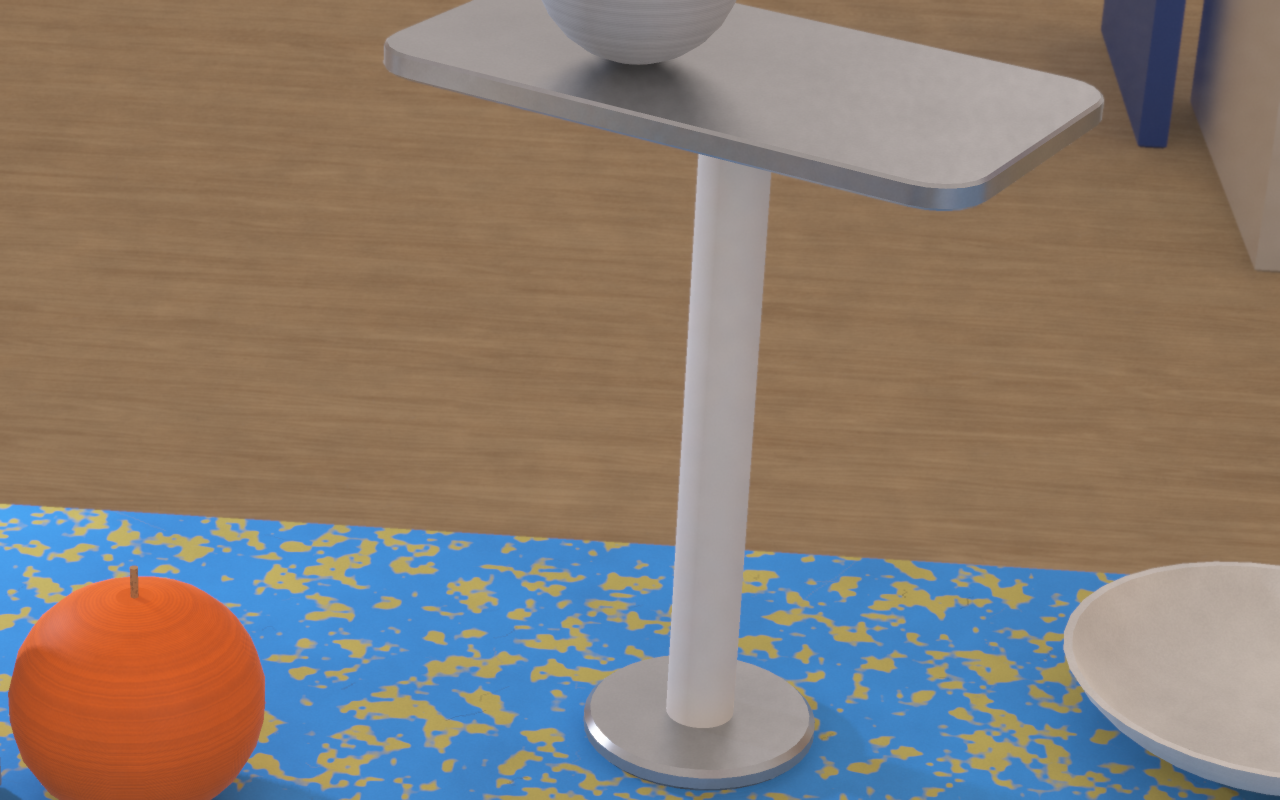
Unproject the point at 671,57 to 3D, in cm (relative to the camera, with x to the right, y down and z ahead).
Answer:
(0.9, -10.2, 85.8)

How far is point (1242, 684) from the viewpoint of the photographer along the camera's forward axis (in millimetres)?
1008

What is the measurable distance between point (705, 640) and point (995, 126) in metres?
0.209

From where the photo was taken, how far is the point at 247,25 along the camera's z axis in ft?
12.826

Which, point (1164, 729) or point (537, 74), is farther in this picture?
point (1164, 729)

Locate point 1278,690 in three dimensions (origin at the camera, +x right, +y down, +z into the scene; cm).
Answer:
(22.3, 10.1, 100.6)

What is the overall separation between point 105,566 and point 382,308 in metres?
2.020

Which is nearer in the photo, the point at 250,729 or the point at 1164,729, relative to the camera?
the point at 250,729

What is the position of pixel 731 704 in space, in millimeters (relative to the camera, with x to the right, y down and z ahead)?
(31, 102, 962)

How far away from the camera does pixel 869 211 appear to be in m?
3.390

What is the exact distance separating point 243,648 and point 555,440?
190.5 cm

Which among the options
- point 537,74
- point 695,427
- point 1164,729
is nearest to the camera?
point 537,74

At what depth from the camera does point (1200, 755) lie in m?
0.920

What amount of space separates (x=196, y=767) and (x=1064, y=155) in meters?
2.828

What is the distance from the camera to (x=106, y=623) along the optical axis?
2.877 feet

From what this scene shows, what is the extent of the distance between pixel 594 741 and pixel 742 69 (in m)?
0.234

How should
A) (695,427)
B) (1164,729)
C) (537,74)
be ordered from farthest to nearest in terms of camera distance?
(1164,729) > (695,427) > (537,74)

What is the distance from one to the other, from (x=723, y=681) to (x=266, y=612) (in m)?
0.180

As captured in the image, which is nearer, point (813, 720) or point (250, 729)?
point (250, 729)

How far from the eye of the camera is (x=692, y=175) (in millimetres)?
3470

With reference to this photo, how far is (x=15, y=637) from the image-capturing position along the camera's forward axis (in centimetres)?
100.6

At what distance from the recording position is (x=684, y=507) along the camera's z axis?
929mm

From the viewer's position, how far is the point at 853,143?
0.815 metres
